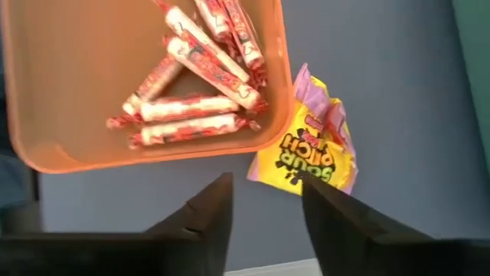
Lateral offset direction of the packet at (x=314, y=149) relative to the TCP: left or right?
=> right
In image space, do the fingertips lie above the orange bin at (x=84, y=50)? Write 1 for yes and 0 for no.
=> 0
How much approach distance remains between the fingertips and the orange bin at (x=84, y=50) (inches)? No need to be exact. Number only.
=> 3
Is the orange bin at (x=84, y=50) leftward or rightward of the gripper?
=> left
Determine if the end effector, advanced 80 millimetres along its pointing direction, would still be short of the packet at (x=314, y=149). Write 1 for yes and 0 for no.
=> 0
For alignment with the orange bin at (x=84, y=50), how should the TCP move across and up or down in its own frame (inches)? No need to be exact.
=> 4 left; 2 up
